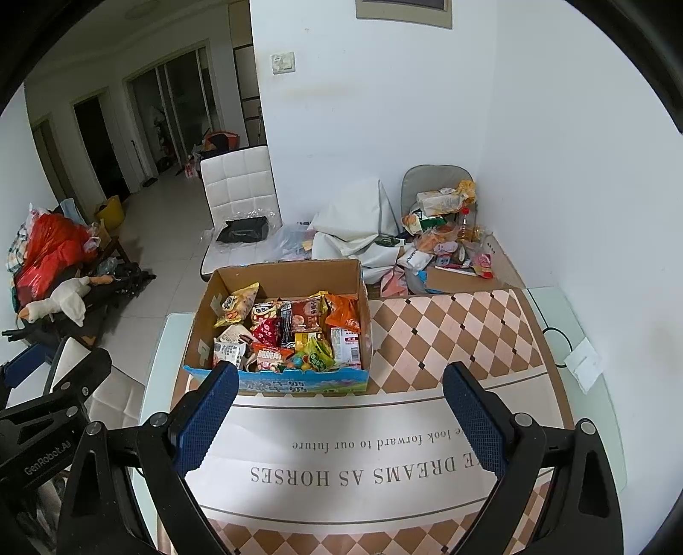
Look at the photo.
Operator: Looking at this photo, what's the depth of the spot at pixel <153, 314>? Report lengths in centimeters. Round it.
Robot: 154 centimeters
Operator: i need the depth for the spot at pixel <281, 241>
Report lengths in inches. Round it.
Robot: 44 inches
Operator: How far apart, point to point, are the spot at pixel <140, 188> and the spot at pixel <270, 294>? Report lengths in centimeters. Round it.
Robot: 451 centimeters
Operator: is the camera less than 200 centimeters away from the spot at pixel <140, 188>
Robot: no
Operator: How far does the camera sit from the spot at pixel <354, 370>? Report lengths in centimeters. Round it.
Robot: 39 centimeters
